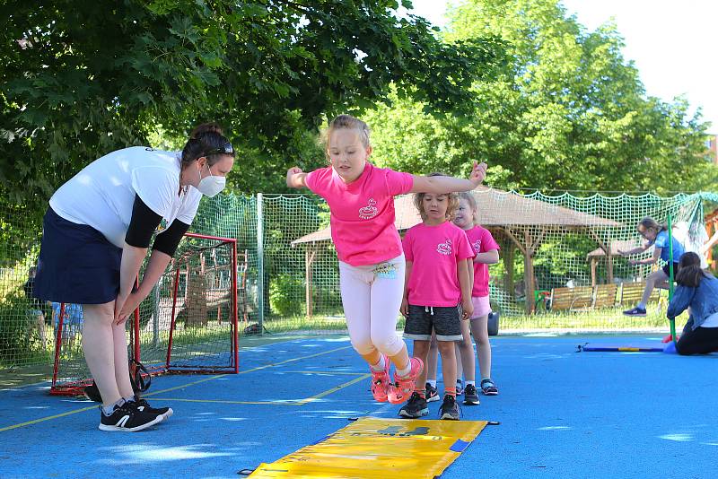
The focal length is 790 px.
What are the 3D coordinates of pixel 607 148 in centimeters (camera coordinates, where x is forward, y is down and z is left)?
(2823, -327, -890)

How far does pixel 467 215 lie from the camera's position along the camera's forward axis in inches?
261

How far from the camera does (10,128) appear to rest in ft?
23.2

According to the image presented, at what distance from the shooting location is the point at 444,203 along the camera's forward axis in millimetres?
5723

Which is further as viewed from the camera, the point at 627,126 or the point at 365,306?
the point at 627,126

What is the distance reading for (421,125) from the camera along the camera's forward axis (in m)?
28.1

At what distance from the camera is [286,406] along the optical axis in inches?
235

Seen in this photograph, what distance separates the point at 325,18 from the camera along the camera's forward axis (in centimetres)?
933

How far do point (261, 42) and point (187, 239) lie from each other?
2.78m

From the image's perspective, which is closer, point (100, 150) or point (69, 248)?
point (69, 248)

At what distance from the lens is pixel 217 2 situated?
22.3 feet

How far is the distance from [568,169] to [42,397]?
937 inches

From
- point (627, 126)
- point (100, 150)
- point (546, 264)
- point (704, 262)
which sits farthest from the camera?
point (627, 126)

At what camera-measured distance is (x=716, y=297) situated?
31.3ft

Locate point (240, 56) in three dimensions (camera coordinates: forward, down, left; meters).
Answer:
(9.01, -2.09, 1.36)

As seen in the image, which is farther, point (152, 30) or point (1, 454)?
point (152, 30)

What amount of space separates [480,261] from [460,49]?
481 cm

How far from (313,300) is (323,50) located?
816 centimetres

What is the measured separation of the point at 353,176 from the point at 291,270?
11.5 m

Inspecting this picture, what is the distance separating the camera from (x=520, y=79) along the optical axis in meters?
28.6

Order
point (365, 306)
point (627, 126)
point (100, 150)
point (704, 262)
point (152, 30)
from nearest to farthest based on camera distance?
point (365, 306) < point (152, 30) < point (100, 150) < point (704, 262) < point (627, 126)

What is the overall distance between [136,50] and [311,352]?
19.2 feet

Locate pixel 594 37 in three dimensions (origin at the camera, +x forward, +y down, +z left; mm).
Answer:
(30766, -7907, -9205)
